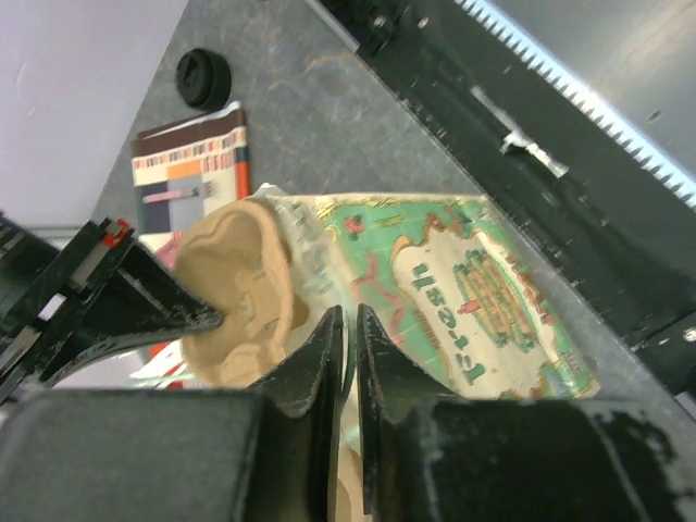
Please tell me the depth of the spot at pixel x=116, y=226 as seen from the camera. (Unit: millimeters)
approx. 242 millimeters

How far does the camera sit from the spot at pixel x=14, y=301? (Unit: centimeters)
approx. 19.9 centimeters

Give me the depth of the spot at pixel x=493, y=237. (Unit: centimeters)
approx. 39.6 centimeters

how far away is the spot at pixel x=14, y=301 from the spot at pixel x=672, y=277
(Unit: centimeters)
approx. 46.4 centimeters

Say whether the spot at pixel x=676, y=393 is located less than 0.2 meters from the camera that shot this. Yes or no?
no

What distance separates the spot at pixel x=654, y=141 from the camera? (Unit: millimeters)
approx. 362 millimeters

